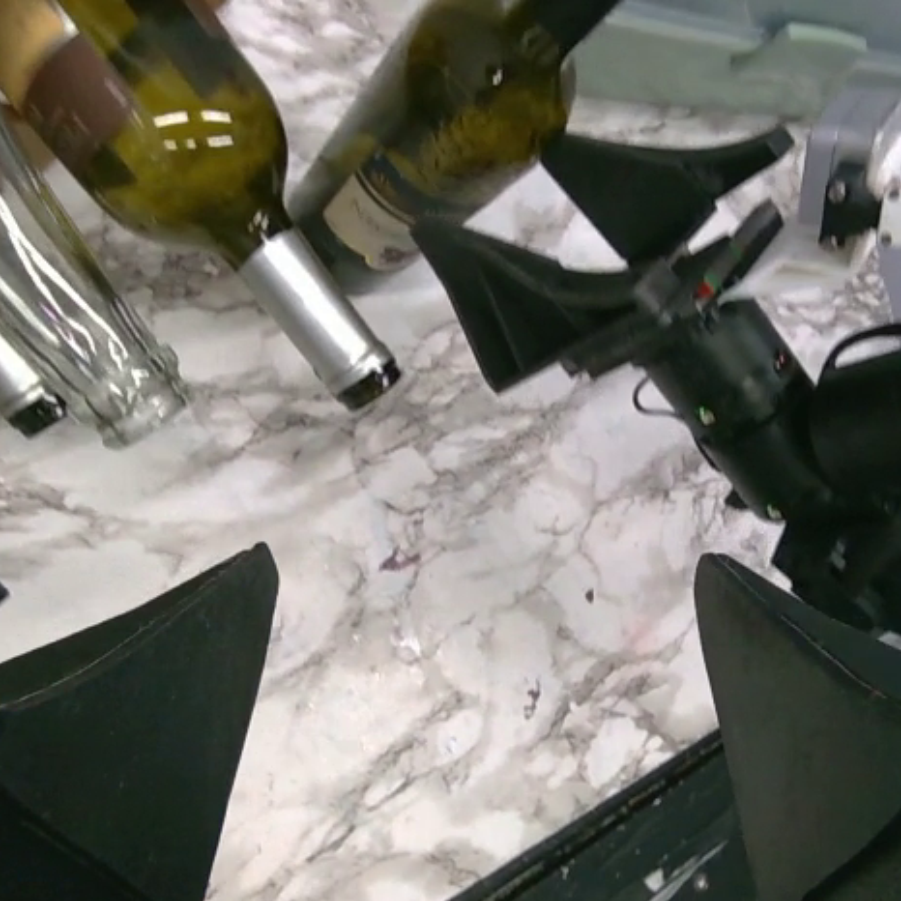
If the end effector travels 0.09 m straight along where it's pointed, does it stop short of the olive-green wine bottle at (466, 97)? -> Yes
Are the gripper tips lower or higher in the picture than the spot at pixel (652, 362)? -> Lower
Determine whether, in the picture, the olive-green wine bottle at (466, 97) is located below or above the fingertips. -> Above
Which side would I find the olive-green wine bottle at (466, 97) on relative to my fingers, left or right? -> Left
